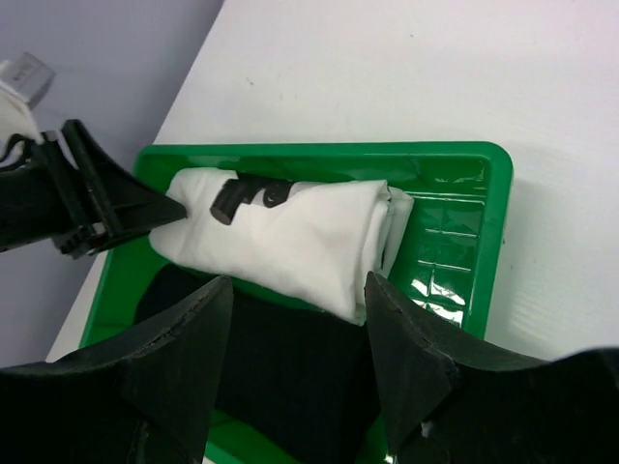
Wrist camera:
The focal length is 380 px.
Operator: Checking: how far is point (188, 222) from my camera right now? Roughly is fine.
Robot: 36 cm
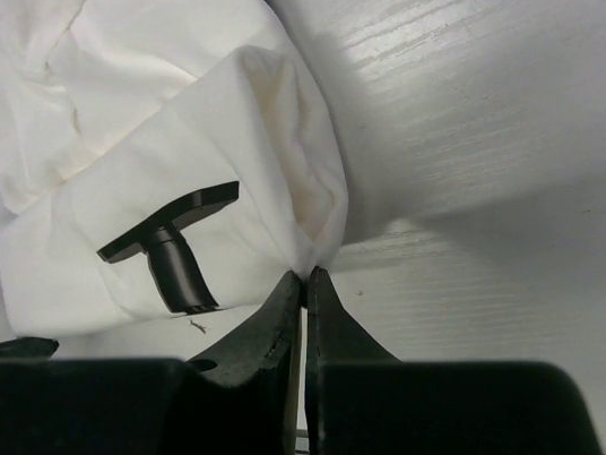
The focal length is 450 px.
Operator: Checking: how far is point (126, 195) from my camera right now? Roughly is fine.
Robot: 20 cm
